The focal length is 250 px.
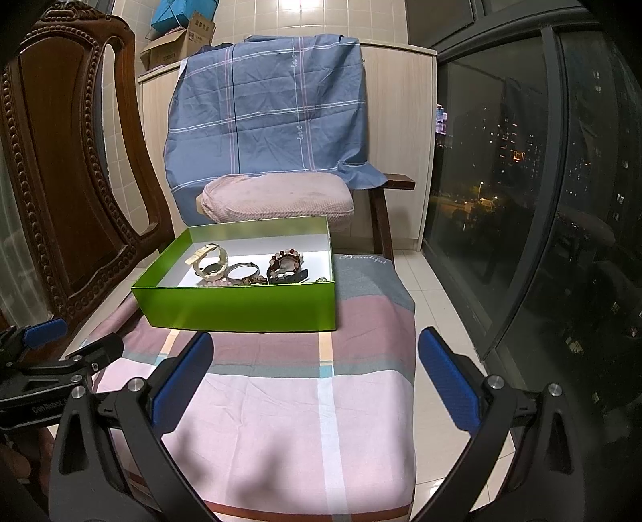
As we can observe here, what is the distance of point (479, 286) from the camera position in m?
0.77

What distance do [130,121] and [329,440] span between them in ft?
1.84

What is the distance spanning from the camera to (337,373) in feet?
0.79

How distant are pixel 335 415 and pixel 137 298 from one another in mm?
287

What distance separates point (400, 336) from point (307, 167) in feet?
3.05

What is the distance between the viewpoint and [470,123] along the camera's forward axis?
742mm

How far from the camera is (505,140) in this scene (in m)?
0.55

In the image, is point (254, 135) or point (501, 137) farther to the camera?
point (254, 135)

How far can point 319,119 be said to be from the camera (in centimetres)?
96.4

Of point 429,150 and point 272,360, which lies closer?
point 272,360

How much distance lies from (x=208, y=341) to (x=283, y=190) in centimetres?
53.3

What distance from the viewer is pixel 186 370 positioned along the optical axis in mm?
76

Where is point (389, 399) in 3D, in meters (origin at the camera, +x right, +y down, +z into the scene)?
(0.070, 0.134, 0.205)

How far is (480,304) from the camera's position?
29.41 inches

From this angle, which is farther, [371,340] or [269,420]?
[371,340]

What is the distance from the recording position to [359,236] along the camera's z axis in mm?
1278

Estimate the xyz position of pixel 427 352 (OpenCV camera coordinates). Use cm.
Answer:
(4.8, 4.0, 9.6)

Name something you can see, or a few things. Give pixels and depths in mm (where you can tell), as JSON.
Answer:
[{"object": "blue plaid cloth", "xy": [269, 105], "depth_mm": 924}, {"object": "black watch", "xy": [287, 266], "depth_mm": 399}, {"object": "thin metal bangle", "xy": [240, 271]}, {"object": "cream watch", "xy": [211, 263]}, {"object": "green box", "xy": [240, 309], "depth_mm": 273}]
